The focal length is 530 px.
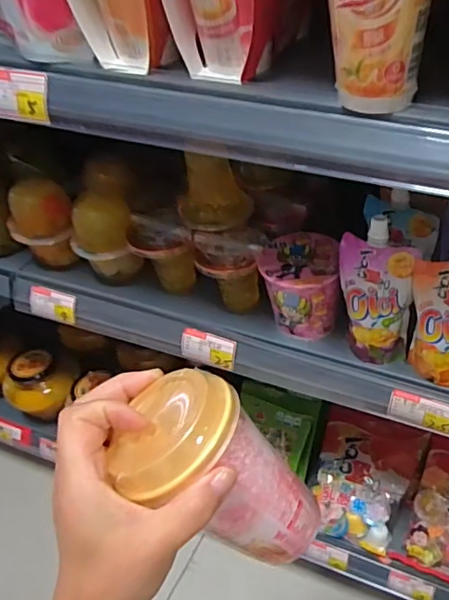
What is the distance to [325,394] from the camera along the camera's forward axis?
1.992ft

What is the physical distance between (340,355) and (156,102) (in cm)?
31.4

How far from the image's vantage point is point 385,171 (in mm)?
388

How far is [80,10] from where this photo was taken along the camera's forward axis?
1.602ft

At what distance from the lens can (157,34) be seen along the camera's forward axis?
1.529 ft

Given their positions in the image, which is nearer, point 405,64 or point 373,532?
point 405,64

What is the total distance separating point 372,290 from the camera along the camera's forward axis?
0.53 meters

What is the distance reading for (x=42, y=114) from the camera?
540 millimetres

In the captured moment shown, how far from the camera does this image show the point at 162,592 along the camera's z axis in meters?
0.99

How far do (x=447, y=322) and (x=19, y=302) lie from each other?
0.59 meters

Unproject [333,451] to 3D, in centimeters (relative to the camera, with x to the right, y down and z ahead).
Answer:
(19.0, 26.0, 87.1)

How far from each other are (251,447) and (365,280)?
0.890 feet

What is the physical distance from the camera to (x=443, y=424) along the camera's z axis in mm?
533

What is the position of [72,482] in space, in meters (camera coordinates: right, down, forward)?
(-0.073, 0.094, 0.285)

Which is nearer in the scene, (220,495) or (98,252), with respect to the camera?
(220,495)

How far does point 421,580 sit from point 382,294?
51.6cm

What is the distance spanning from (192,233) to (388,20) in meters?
0.37

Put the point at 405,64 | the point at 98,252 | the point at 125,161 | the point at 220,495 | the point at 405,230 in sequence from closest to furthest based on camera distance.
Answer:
the point at 220,495, the point at 405,64, the point at 405,230, the point at 98,252, the point at 125,161

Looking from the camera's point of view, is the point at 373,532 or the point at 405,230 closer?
the point at 405,230

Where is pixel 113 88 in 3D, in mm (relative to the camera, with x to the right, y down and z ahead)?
(-83, -173, 493)

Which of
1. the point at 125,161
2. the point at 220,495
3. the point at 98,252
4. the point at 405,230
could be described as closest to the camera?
the point at 220,495

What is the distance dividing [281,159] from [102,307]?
0.42 metres

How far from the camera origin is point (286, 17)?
478 millimetres
